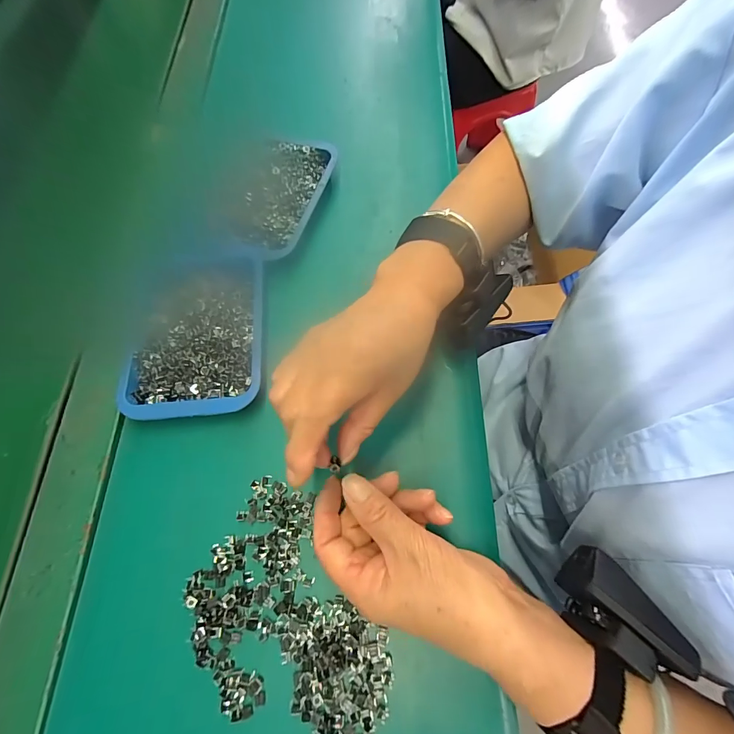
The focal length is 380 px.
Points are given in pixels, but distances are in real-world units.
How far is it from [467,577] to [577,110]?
0.958 feet

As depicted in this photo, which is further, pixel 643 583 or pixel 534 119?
pixel 534 119

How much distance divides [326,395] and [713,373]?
18.6cm

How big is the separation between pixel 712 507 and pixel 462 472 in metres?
0.156

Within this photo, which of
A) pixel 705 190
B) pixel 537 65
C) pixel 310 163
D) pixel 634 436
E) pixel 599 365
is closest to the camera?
pixel 705 190

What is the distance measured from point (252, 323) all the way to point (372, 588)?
0.746ft

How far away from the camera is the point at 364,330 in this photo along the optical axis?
222 mm

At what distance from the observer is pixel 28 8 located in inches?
24.42

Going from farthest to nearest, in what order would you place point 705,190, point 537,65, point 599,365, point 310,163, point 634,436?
point 537,65 → point 310,163 → point 599,365 → point 634,436 → point 705,190

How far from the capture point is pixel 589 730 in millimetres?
185

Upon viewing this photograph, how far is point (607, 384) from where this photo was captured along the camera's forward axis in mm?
240

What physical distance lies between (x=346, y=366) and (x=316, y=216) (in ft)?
0.759

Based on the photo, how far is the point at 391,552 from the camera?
0.680 ft

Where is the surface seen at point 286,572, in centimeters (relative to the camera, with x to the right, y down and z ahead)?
(-5.7, 14.7, 27.0)

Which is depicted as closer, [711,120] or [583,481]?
[711,120]

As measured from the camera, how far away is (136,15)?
987 millimetres

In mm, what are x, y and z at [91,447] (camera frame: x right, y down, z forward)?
(-226, 66, 311)

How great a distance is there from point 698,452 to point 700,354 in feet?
0.157

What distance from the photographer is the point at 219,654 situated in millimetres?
256

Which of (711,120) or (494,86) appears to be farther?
(494,86)

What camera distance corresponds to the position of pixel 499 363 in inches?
18.98

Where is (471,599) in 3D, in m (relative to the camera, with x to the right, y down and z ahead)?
(0.053, 0.119, 0.193)

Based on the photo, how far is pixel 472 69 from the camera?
890mm
